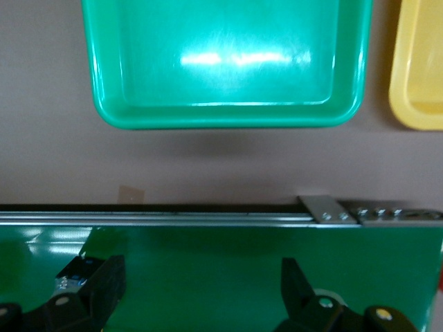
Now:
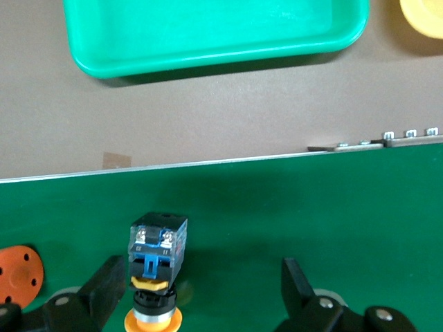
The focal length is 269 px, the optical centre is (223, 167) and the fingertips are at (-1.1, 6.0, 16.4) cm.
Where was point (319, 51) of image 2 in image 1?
[317, 125]
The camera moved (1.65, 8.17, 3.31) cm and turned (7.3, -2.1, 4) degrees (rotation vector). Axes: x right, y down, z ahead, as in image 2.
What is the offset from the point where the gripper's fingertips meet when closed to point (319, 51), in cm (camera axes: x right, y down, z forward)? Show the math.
In image 1: (317, 125)
Lens distortion: small
Corrected for the turn = (317, 125) rotated by (-7.3, 2.1, -4) degrees = (325, 152)
Shift in y = 152 - 51 = 101 px
Pixels from centre = 152 - 167 = -15 px
Depth = (focal length * move down - pixels from centre * move ahead) / shift = (269 * 8.17 - (-15) * 3.31) / 101 = (2197.73 - (-49.65)) / 101 = 2247.38 / 101 = 22.3 cm
Right of the camera ≈ 8.1 cm
Down from the camera ≈ -9.7 cm
Offset = (right, down, depth) - fingertips = (8.1, -9.7, 22.3) - (-1.1, 6.0, 16.4) = (9.2, -15.7, 5.9) cm
Between the fingers? no
